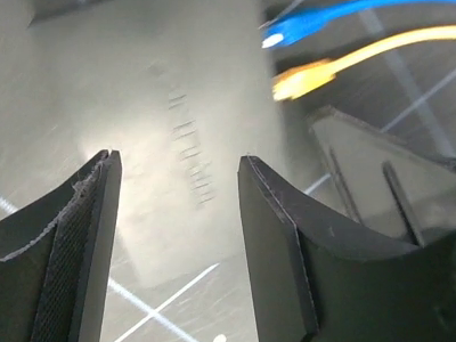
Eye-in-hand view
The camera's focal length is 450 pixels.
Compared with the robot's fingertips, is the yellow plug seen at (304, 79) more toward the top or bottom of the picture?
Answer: top
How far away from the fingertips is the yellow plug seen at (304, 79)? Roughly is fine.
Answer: 11 cm
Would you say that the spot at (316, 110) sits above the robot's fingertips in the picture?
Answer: yes
